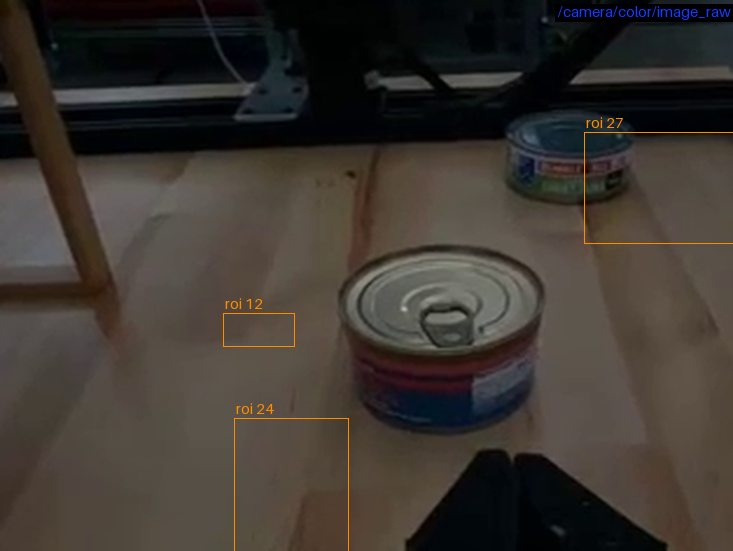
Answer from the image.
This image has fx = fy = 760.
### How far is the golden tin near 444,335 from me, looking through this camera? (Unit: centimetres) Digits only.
29.2

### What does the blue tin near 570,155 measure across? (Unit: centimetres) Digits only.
8.0

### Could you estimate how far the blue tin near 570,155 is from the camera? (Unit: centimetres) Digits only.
47.6

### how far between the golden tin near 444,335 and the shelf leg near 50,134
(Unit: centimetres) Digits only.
22.5

